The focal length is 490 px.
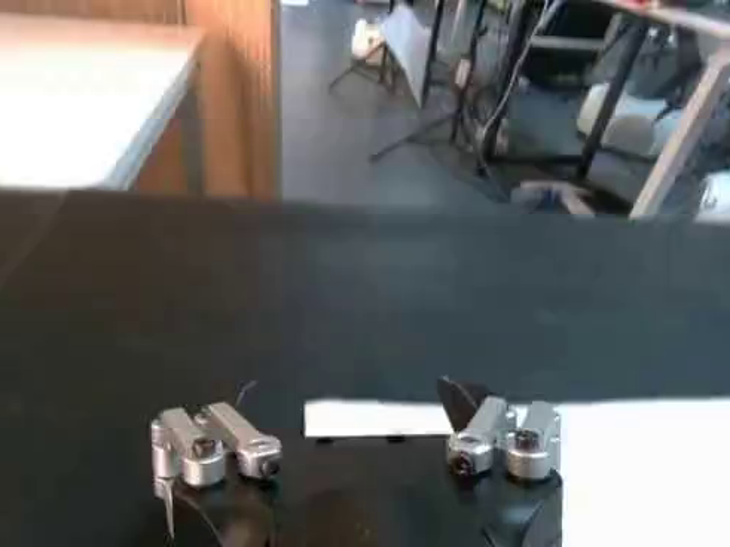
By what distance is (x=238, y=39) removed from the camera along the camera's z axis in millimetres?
783

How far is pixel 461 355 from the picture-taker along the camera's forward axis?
29.6cm

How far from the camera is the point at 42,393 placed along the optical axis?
23.6cm

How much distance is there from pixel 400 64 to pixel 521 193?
48.32 inches

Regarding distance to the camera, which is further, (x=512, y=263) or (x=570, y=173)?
(x=570, y=173)

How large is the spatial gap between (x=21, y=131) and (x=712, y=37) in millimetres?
1613

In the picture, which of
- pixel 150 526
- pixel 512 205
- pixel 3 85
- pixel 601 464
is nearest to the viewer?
pixel 150 526

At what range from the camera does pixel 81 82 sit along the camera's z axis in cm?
58.6

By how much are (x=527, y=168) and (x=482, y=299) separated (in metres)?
2.228

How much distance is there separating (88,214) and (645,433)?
0.390 m

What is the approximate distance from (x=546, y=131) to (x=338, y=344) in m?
2.971

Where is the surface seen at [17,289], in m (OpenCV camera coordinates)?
(-0.218, 0.010, 0.289)

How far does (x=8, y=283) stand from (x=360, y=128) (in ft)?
8.145

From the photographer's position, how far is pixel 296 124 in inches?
103.20

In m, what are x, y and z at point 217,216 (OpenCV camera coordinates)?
(-0.115, -0.045, 0.375)

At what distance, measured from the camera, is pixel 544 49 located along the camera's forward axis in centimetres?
363.8

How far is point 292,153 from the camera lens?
2.336m

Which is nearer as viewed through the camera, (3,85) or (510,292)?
(510,292)

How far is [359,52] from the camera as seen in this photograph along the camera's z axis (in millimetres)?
3497

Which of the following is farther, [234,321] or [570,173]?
[570,173]

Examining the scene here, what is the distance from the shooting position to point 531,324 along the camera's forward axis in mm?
325

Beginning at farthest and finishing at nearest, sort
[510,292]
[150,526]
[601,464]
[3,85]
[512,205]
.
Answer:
[512,205] → [3,85] → [510,292] → [601,464] → [150,526]

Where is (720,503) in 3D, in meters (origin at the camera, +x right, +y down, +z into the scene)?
(0.166, 0.108, 0.242)
